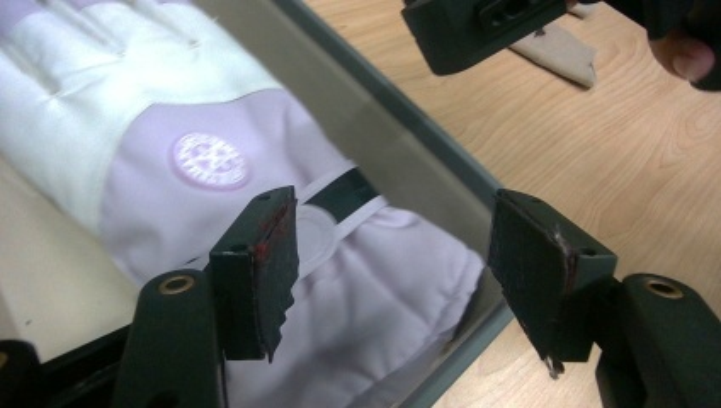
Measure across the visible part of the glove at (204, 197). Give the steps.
Actual size ≈ 9.8 cm
Opposite edges: (134, 277), (293, 98)
Apparent size = sqrt((293 - 134)^2 + (277 - 98)^2) = 239 px
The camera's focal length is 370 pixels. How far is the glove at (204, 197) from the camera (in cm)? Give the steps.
Distance from the camera = focal length * actual size / apparent size = 370 * 9.8 / 239 = 15.2 cm
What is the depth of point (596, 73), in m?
0.39
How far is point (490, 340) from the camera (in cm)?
12.0
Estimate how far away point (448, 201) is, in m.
0.17
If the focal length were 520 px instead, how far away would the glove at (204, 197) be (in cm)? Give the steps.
Distance from the camera = focal length * actual size / apparent size = 520 * 9.8 / 239 = 21.3 cm
